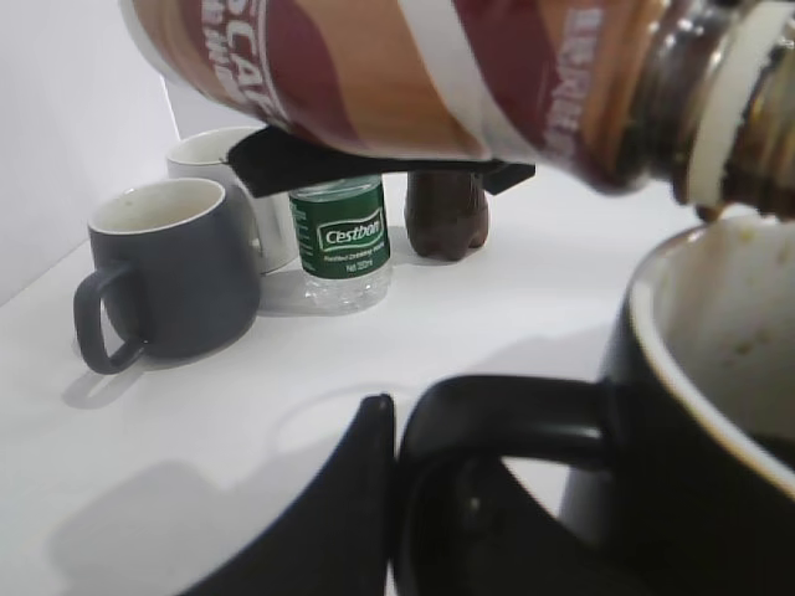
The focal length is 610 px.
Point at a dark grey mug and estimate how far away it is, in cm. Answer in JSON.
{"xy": [175, 279], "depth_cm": 33.7}
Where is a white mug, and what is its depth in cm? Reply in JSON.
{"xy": [200, 155], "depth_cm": 43.4}
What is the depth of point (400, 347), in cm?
35.4
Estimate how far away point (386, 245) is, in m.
0.39
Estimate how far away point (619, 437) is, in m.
0.08
